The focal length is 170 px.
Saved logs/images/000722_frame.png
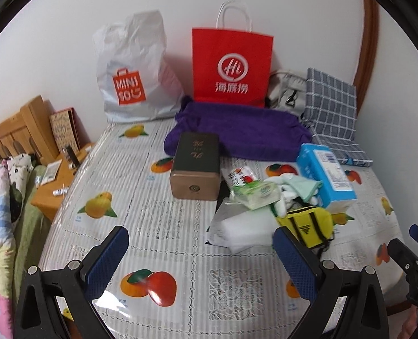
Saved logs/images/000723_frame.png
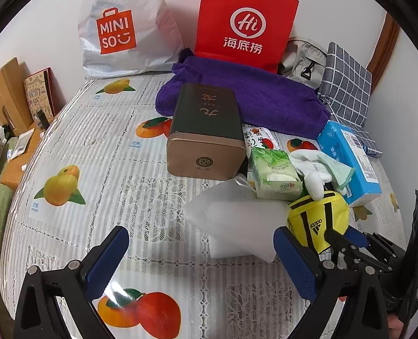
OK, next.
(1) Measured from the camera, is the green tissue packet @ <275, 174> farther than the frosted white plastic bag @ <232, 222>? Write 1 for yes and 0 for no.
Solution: 1
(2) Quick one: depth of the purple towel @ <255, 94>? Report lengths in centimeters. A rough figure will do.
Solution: Roughly 35 cm
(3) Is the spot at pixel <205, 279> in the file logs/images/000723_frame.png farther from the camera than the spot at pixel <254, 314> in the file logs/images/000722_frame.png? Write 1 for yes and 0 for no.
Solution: 0
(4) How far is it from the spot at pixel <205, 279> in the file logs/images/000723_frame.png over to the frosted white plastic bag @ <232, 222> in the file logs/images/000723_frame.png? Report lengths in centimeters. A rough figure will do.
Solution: Roughly 6 cm
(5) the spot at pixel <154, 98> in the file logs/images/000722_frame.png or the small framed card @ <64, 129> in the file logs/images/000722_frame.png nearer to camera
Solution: The spot at pixel <154, 98> in the file logs/images/000722_frame.png
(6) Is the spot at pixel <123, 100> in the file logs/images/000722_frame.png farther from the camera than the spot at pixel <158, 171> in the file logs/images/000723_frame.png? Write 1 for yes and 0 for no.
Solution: 1
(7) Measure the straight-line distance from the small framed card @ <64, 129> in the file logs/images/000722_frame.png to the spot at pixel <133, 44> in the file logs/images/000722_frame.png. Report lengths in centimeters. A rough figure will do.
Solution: Roughly 58 cm
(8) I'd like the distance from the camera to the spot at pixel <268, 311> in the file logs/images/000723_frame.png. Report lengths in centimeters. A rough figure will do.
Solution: Roughly 13 cm
